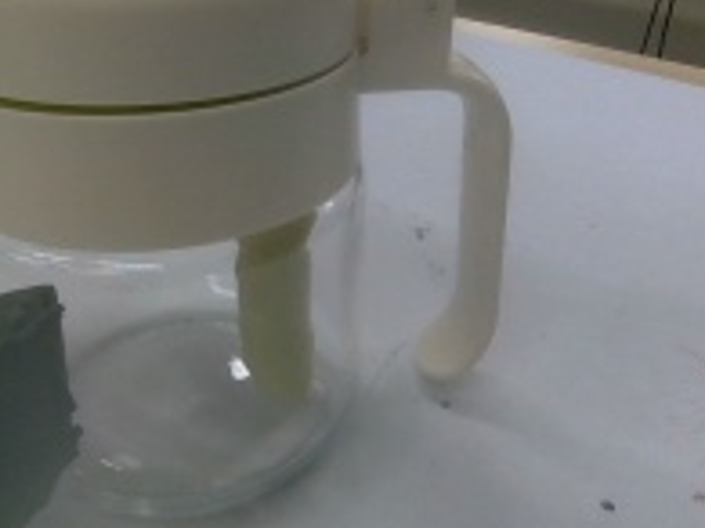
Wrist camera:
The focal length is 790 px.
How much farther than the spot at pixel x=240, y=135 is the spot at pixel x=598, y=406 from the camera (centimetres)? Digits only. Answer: 7.5
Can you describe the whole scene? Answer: A clear glass container with an off-white plastic top and a curved handle stands on a pale surface marked with a few dark specks. A pale yellowish-green piece can be seen beneath the top, inside the glass. A dark grey-green object with a rough edge pokes into view at the lower left.
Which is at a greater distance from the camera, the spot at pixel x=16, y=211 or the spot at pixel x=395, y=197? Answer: spot at pixel x=395, y=197
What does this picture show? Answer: It shows a close view of a clear glass container with an off-white top and handle, standing on a pale surface.
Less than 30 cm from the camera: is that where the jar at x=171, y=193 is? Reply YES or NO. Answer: YES
